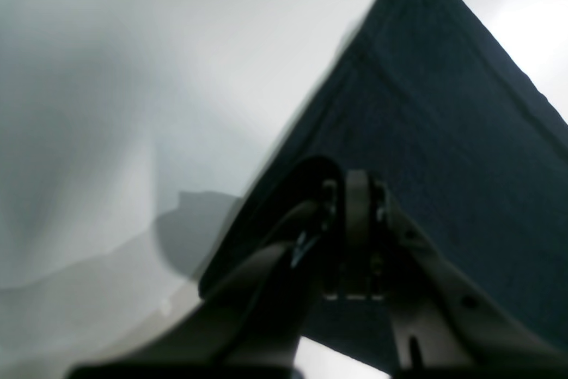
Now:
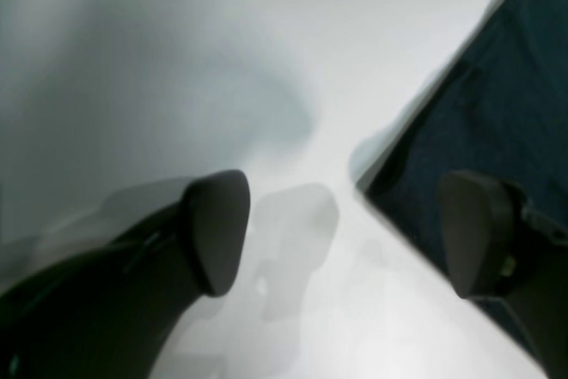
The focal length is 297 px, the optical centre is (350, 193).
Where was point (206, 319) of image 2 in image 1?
out of view
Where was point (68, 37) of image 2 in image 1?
out of view
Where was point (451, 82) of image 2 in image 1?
[295, 142]
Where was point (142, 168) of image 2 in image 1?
out of view
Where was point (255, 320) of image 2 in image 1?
out of view
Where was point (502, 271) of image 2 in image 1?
on the gripper
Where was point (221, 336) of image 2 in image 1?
out of view
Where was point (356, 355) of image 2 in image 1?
out of view
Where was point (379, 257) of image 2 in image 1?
hidden
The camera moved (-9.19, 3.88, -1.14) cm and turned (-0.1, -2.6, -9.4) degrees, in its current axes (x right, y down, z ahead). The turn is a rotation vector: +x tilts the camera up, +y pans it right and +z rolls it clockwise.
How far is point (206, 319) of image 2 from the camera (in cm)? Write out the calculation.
Match in image 1: out of view, so can't triangulate
Depth ≈ 13.2 cm
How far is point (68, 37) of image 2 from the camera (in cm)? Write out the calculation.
Match in image 1: out of view, so can't triangulate
Depth ≈ 12.1 cm
